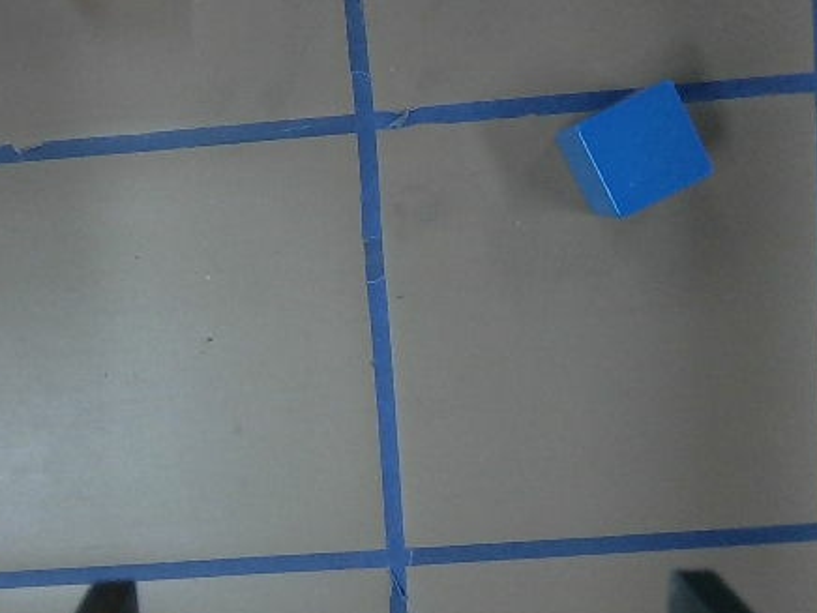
<question>Checking: how far is the blue block from my camera right now, in cm?</question>
<answer>40.4 cm</answer>
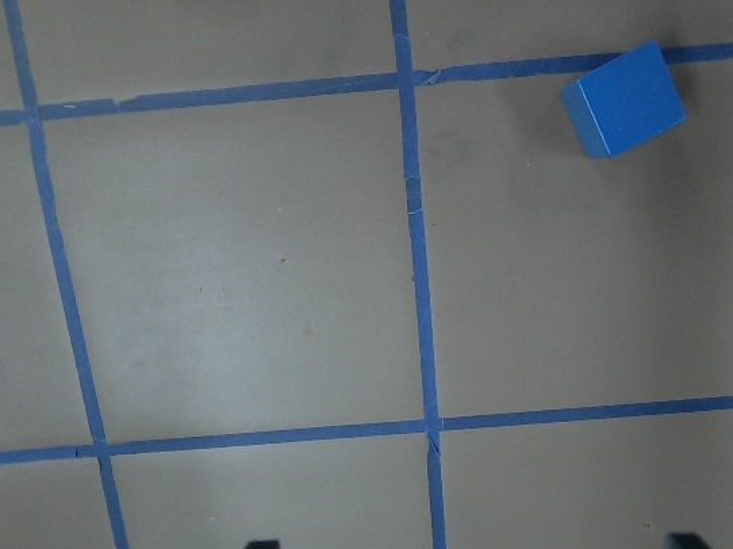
<question>Checking: how far is the blue block from my camera right now, in cm?</question>
<answer>35.7 cm</answer>
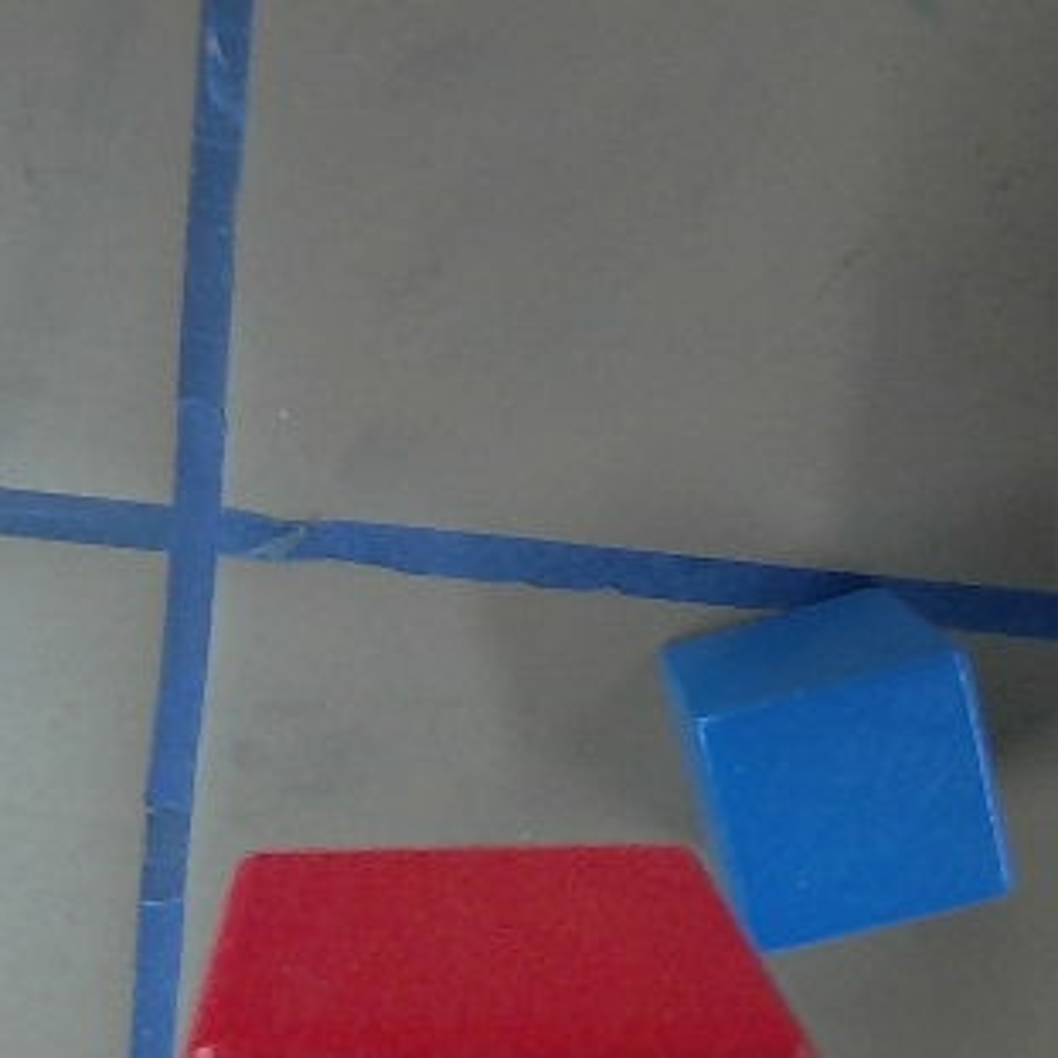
<question>Checking: how far is the blue block from my camera right now, in cm?</question>
<answer>27.9 cm</answer>
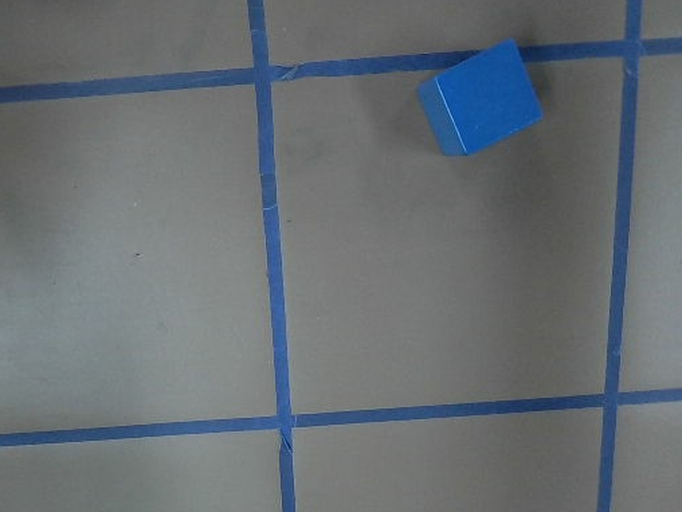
<question>Checking: how far is the blue block from my camera right now, in cm?</question>
<answer>35.5 cm</answer>
